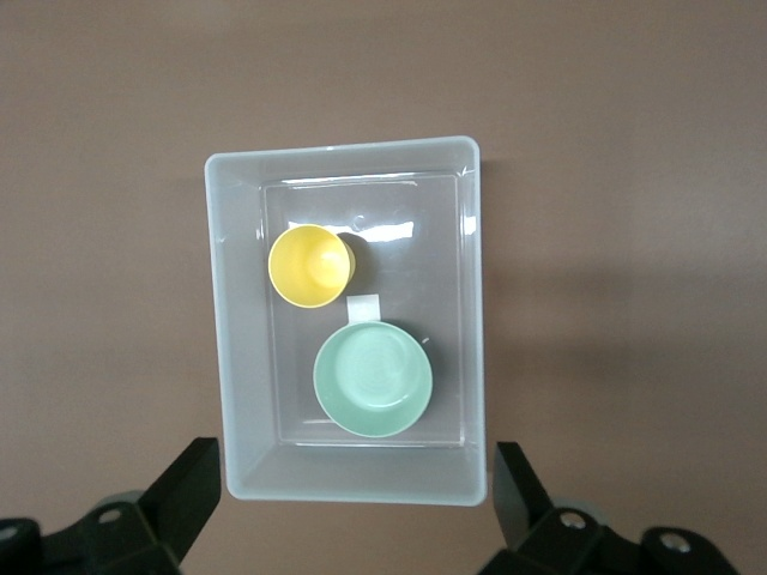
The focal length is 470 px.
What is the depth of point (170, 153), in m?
0.519
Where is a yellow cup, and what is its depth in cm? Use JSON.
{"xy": [313, 262], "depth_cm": 50.7}
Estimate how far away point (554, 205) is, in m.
0.475
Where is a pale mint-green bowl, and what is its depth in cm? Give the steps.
Pixel: (372, 368)
Edges: (314, 379), (432, 379)
Size in pixels = 432 − 314 = 118 px
Real size ≈ 12.4 cm
Distance from the camera = focal length × real size / size in pixels = 470 × 12.4 / 118 = 49.4 cm
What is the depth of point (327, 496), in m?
0.427
